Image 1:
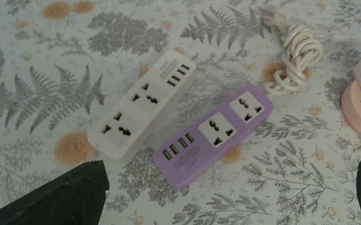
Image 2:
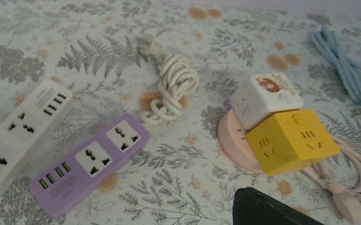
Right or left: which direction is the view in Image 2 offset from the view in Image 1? Right.
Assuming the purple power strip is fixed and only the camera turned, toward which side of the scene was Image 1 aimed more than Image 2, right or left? Left.
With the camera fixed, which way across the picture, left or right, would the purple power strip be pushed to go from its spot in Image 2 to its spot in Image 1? Right.
